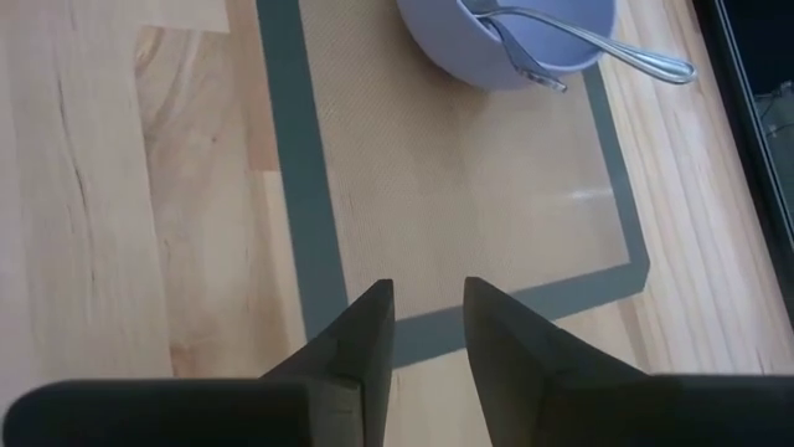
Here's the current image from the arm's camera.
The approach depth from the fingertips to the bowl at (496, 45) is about 0.123 m.
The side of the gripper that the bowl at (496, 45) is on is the right.
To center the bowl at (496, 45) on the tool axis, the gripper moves 0.040 m to the right and 0.070 m up.
